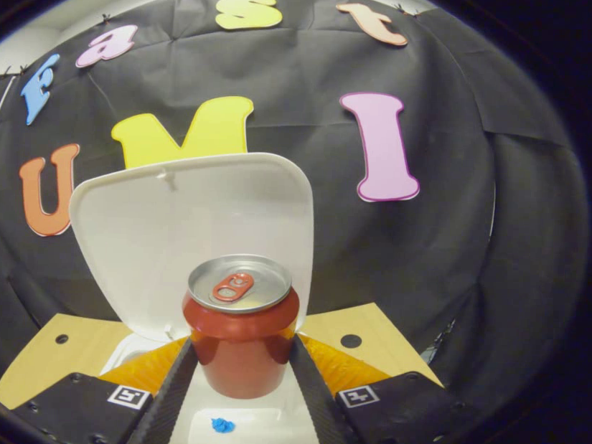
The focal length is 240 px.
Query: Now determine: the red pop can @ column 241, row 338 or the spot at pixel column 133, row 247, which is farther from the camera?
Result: spot at pixel column 133, row 247
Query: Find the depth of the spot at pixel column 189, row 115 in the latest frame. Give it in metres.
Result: 0.428
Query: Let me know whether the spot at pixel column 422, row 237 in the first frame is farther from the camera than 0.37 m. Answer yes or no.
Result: Yes
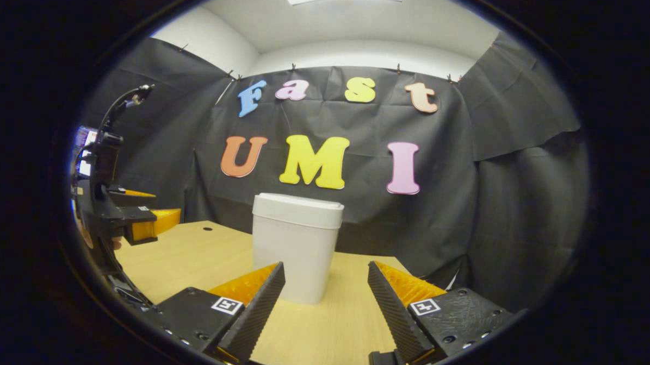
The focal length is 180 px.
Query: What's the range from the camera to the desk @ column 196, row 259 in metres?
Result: 0.414
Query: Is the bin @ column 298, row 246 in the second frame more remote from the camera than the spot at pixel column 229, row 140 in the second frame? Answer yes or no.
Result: No
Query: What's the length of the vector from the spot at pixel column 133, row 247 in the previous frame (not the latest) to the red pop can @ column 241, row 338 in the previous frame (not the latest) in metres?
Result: 0.124
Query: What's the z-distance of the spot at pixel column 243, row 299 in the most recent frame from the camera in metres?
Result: 0.075
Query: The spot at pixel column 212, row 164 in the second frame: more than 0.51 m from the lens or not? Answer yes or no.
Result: Yes
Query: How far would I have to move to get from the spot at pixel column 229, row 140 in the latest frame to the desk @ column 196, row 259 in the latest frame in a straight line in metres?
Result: 0.900
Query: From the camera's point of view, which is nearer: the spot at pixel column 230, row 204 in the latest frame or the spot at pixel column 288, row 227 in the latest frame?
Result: spot at pixel column 288, row 227 in the latest frame
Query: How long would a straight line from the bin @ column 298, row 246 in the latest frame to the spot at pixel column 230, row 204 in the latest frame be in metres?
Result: 0.784
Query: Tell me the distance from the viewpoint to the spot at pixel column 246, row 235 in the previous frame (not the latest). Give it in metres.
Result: 0.163
